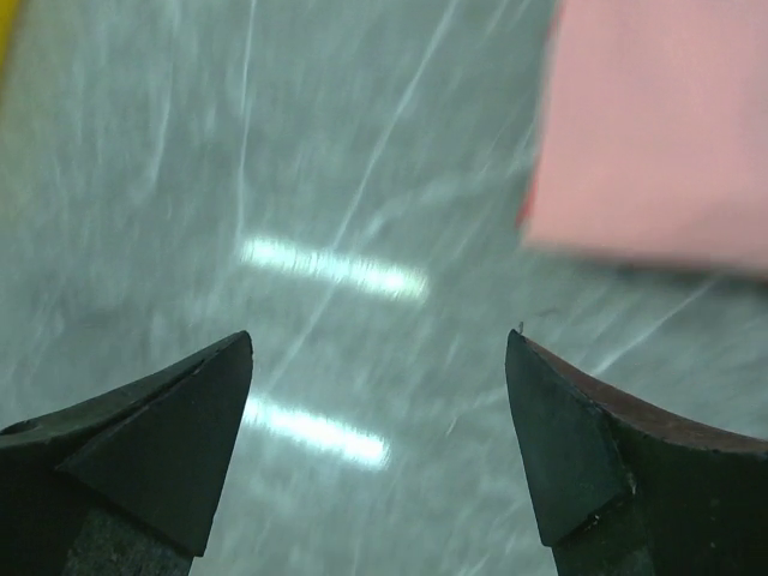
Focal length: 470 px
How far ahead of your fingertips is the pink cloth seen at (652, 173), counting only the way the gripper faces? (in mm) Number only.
154

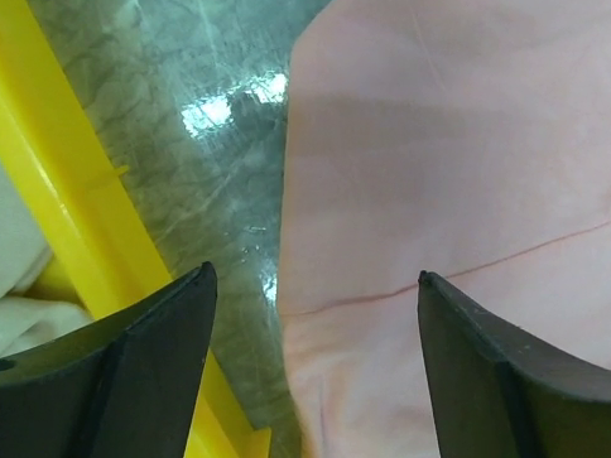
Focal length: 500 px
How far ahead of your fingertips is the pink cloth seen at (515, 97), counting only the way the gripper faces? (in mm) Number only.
72

